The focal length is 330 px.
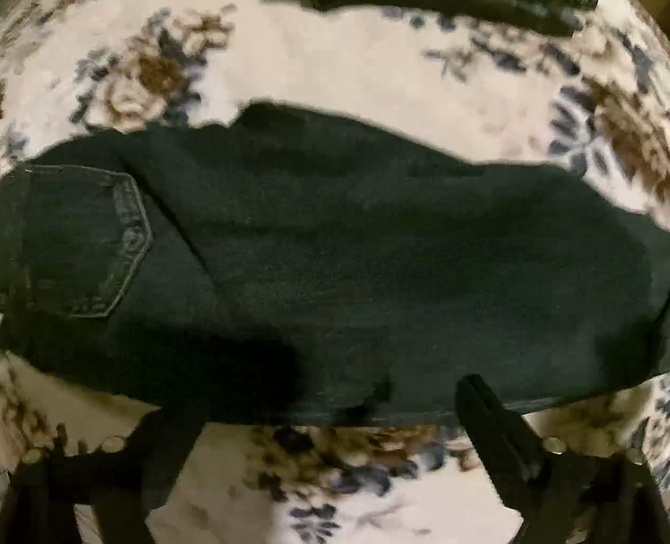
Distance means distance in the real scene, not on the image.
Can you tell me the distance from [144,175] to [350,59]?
0.194 metres

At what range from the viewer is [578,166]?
0.215m

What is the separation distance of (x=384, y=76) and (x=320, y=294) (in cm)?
19.5

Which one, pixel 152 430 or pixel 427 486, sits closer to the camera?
pixel 152 430

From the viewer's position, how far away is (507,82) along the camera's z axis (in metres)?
0.229

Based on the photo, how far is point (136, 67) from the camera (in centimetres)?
24.7

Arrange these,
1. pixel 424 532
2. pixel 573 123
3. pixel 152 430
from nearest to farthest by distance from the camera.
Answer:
1. pixel 152 430
2. pixel 424 532
3. pixel 573 123

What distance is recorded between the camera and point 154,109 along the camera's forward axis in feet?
0.766

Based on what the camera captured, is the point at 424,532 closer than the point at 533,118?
Yes

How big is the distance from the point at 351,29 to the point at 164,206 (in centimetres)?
23.4

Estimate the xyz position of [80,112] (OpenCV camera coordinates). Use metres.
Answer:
(-0.275, -0.177, 0.244)

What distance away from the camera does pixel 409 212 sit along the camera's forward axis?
18.5 centimetres

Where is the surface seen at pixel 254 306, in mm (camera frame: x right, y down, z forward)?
(-44, 19, 174)

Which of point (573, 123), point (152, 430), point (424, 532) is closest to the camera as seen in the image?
point (152, 430)

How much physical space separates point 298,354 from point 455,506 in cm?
15.6

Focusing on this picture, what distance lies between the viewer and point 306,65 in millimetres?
242

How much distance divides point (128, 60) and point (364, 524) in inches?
18.99

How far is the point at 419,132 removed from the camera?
226mm

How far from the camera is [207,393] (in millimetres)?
162

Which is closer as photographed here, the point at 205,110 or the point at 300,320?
the point at 300,320

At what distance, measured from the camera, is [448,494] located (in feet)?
0.567

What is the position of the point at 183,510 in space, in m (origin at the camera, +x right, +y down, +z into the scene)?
(-0.113, 0.178, 0.178)
